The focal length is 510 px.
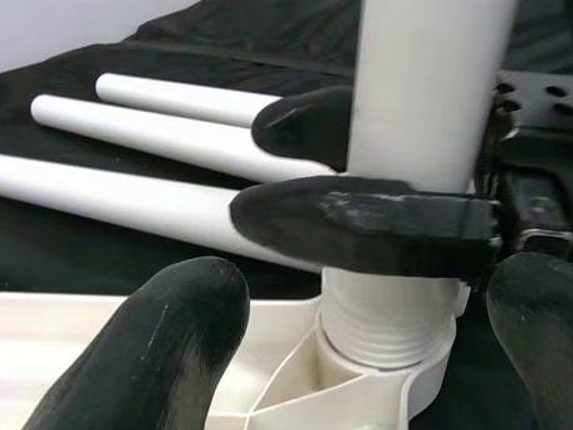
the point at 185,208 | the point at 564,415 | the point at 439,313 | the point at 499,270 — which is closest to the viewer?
the point at 564,415

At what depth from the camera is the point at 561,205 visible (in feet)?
0.43

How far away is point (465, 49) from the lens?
12.5 centimetres

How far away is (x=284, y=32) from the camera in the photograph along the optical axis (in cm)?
58.7

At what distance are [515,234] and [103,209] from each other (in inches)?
9.74

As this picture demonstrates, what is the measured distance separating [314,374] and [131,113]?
0.26 m

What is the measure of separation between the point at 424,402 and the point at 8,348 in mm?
191

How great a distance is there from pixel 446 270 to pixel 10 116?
447mm

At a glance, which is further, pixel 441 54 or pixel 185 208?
pixel 185 208

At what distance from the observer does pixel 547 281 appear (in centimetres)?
8.1

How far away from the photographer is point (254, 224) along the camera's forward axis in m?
0.16

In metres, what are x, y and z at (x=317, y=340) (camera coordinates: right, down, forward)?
(0.013, 0.051, 0.205)

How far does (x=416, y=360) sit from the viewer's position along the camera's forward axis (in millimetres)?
187

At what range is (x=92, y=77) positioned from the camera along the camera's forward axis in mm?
531

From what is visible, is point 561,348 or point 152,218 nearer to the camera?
point 561,348

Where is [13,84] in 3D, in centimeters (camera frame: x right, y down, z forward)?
(-26.6, -12.7, 52.4)

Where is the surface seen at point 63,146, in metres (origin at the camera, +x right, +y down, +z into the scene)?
(-0.170, -0.052, 0.406)

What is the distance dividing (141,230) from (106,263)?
27 mm

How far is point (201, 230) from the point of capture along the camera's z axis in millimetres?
280

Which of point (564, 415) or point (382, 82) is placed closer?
point (564, 415)

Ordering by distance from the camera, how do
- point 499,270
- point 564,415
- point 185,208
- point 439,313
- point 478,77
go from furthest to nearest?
1. point 185,208
2. point 439,313
3. point 478,77
4. point 499,270
5. point 564,415

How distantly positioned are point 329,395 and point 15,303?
15.0 cm

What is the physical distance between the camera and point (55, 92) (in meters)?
0.51
